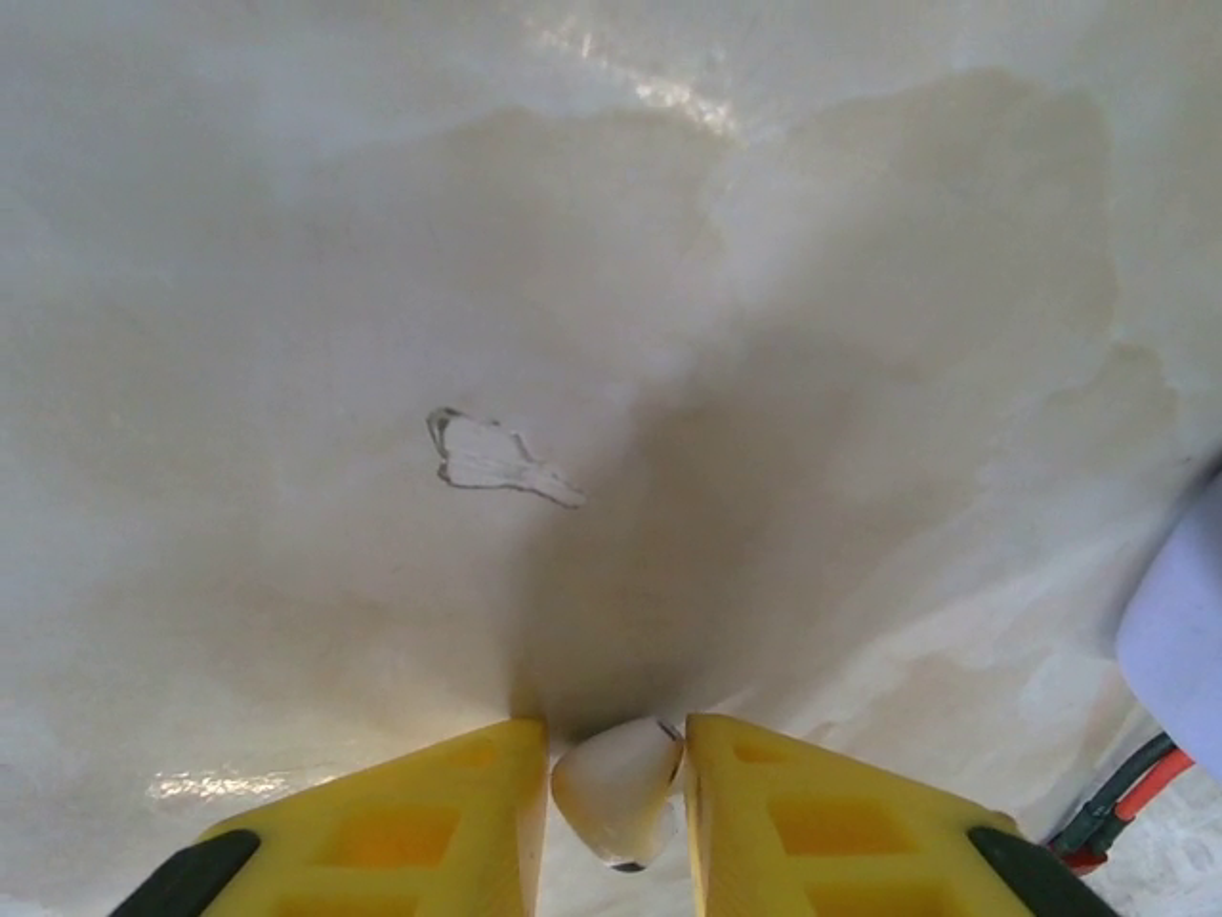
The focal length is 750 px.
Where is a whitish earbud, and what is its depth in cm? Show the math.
Pixel: (617, 788)
Edges: (552, 793), (673, 793)
Span in pixels = 673 - 552 = 121 px
Actual span ≈ 1.5 cm
Distance from the camera = focal length × actual span / span in pixels = 750 × 1.5 / 121 = 9.3 cm
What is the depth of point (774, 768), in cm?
7.5
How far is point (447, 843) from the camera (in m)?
0.069
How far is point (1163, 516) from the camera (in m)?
0.100
